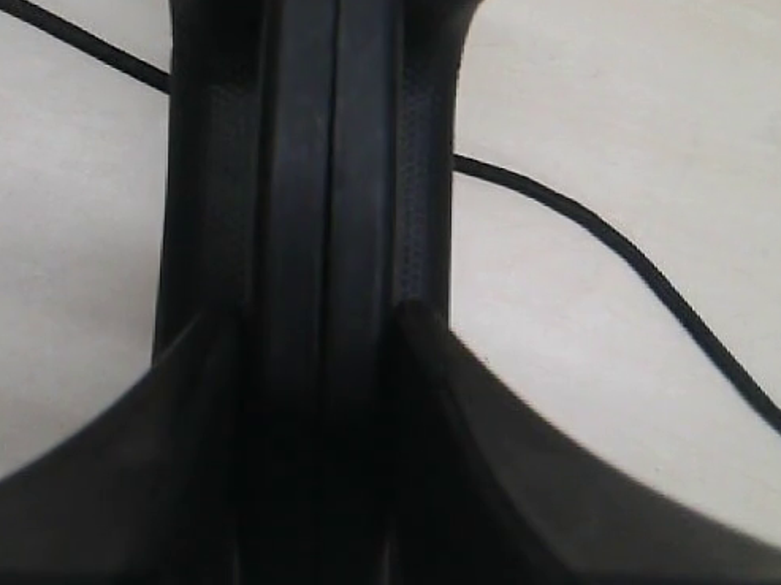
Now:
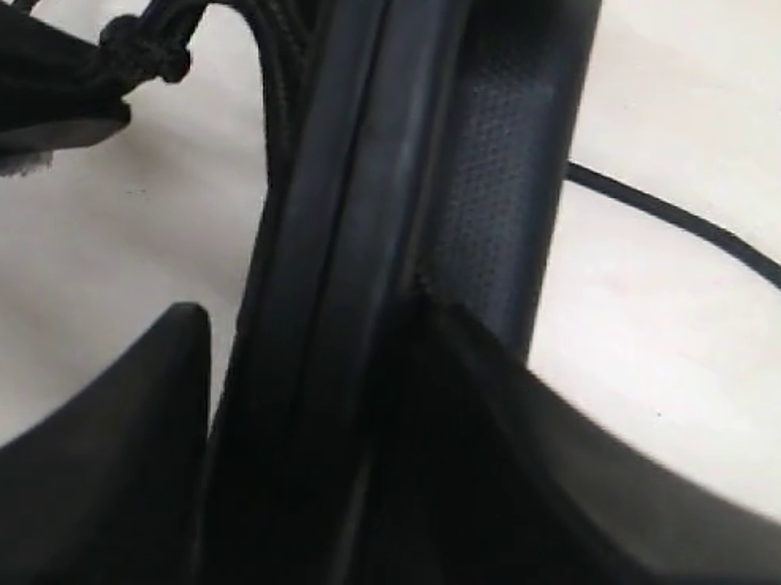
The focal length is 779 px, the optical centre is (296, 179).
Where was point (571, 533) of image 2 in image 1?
on the gripper
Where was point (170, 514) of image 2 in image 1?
on the gripper
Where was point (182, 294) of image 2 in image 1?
out of view
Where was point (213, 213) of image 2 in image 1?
[20, 244]
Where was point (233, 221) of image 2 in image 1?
[43, 249]
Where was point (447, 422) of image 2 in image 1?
on the gripper
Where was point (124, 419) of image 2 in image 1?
on the gripper
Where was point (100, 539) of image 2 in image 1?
on the gripper
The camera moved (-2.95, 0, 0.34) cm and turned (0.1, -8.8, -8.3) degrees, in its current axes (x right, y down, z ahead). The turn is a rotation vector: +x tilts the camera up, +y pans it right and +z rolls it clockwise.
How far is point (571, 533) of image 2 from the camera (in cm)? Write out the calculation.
In image 1: it moves with the camera, so can't triangulate
Depth ≈ 6.0 cm
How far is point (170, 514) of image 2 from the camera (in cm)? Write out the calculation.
In image 1: it moves with the camera, so can't triangulate
Depth ≈ 9.3 cm
